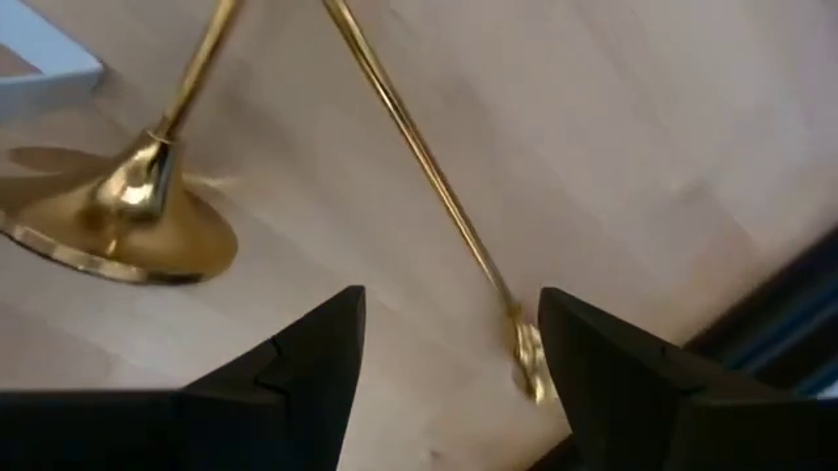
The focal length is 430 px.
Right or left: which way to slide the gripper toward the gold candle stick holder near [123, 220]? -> left
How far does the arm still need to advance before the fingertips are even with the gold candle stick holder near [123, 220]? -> 4.1 cm
